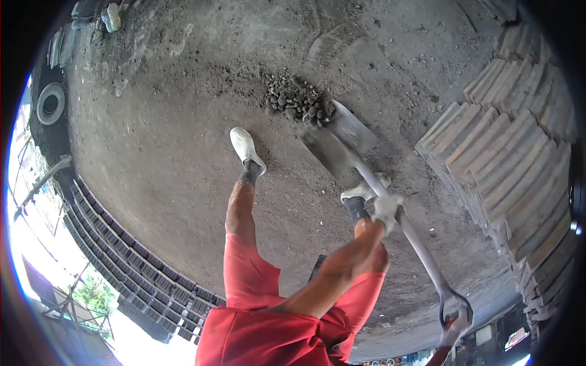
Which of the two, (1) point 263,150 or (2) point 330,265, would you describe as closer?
(2) point 330,265

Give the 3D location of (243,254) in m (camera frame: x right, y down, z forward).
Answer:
(-0.142, 0.181, 0.459)

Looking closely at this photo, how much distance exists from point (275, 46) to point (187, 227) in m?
1.438

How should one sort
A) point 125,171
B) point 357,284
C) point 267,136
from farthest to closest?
point 125,171 → point 267,136 → point 357,284

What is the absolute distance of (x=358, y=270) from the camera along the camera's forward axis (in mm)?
359

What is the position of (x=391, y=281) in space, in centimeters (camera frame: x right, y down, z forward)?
(77.4, 77.6, 124.5)

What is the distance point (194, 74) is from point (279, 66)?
451mm

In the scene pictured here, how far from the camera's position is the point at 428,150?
0.600 metres

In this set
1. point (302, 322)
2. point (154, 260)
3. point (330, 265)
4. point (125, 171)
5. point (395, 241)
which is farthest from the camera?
point (154, 260)

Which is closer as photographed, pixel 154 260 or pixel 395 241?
pixel 395 241

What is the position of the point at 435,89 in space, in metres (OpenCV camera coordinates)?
(0.558, -0.389, 0.526)

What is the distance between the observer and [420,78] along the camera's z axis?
52.9 cm

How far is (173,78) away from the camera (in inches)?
29.12

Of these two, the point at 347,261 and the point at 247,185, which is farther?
the point at 247,185

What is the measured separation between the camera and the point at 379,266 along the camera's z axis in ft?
1.479

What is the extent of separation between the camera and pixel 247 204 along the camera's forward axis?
576 millimetres

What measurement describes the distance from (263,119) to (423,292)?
204.3 cm

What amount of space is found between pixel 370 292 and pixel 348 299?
0.063 metres

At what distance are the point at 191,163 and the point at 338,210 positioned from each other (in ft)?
2.939

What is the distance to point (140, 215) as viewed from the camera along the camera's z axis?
4.889 ft

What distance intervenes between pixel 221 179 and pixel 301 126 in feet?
1.845

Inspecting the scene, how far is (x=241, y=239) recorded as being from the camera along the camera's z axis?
47.7 centimetres

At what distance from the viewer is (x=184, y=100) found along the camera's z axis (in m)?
0.789
